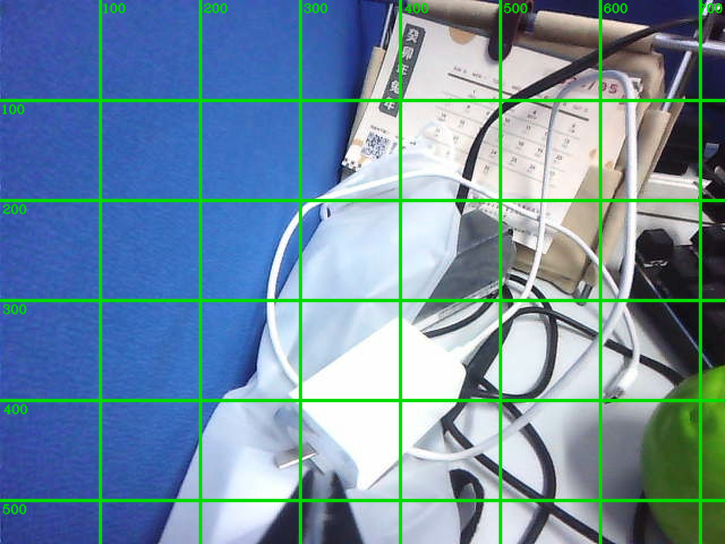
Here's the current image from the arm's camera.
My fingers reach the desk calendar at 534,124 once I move 10.9 centimeters to the right, 0.4 centimeters up and 26.8 centimeters forward.
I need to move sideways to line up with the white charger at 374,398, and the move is 0.9 centimeters to the right.
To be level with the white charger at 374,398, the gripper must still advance 9.5 centimeters.
